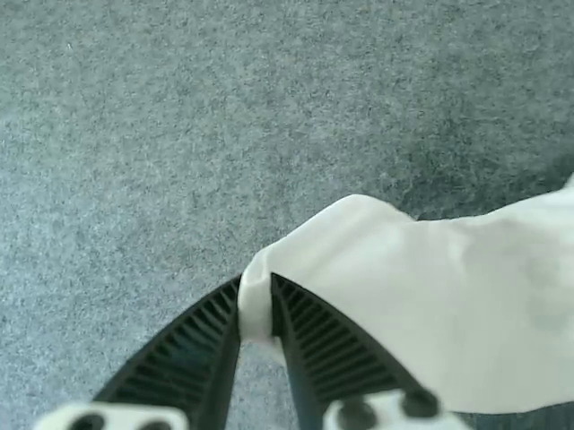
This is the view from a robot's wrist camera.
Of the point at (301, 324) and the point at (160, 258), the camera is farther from the point at (160, 258).
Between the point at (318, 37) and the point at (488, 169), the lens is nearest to the point at (488, 169).
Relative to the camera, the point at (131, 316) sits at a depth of 13 in.
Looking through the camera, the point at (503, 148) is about 11 in away.
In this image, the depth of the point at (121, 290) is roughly 13 in.
